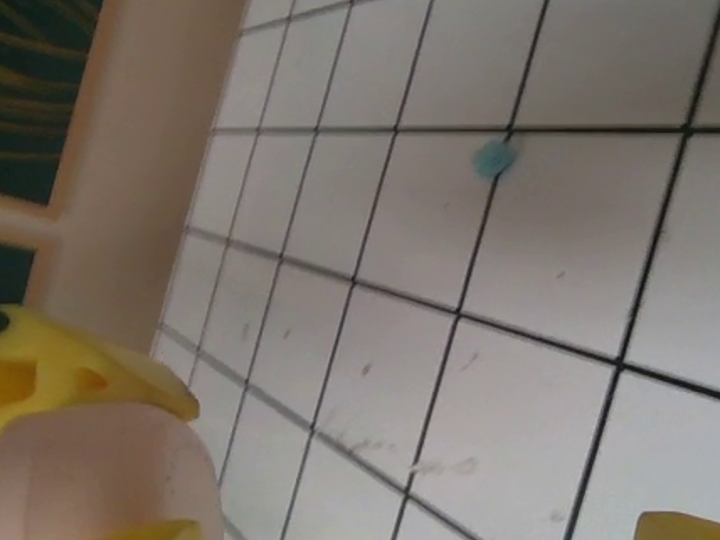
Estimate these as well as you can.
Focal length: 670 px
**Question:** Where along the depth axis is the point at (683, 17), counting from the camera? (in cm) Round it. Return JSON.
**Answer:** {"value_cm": 28}

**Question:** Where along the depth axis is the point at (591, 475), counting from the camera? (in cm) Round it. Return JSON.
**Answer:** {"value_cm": 27}

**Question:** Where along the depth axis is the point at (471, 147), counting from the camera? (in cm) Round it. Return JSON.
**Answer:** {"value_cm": 37}

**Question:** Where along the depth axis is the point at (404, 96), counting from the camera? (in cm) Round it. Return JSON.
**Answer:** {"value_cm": 43}

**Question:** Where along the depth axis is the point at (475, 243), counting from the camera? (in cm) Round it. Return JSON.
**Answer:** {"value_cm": 35}

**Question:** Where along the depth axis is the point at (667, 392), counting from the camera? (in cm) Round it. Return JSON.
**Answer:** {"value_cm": 25}

